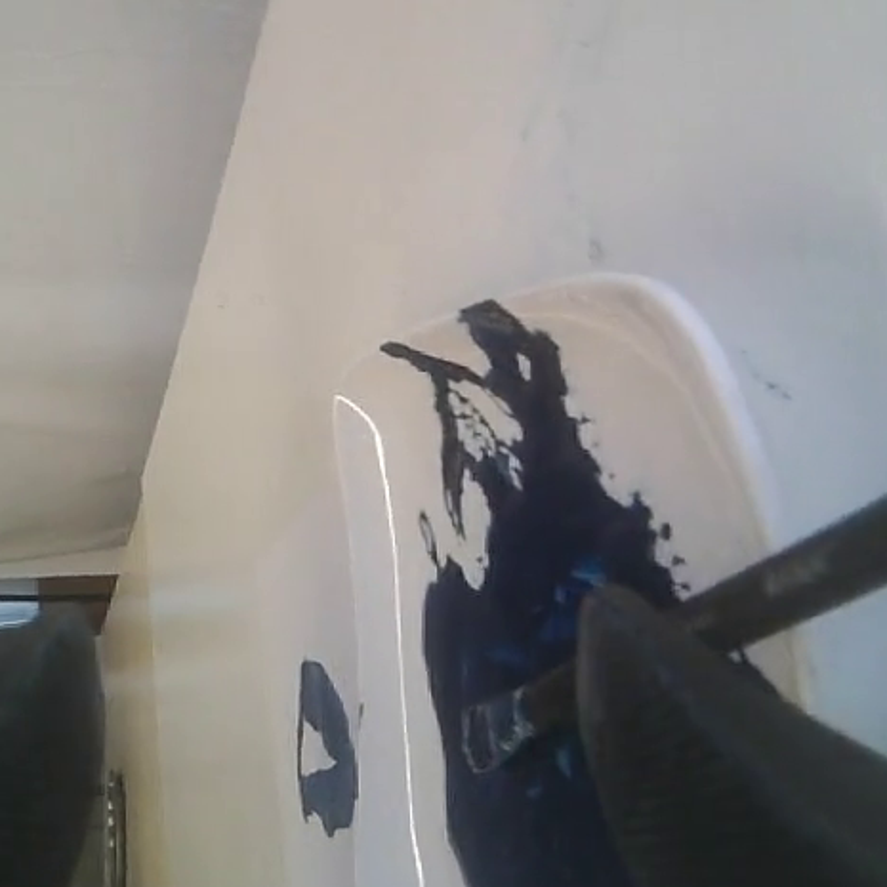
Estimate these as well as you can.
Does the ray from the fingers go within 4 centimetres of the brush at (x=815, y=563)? no
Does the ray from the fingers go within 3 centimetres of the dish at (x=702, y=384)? no
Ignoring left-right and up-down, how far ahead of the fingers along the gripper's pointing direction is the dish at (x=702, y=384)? 8.5 centimetres
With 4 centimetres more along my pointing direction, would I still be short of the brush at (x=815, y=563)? no
